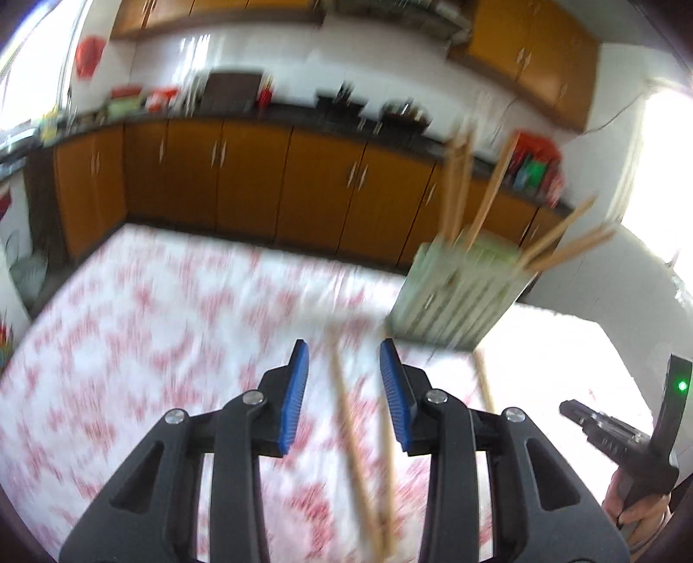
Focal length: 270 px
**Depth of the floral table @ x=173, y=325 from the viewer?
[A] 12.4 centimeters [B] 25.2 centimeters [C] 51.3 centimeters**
B

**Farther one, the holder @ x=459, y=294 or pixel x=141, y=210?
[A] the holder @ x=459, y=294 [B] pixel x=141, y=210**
B

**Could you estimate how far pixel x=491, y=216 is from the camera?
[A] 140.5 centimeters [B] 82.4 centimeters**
A

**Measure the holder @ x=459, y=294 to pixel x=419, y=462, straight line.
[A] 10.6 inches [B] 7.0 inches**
B

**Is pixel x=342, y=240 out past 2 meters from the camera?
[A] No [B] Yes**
A

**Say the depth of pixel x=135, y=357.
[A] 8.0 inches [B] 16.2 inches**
A

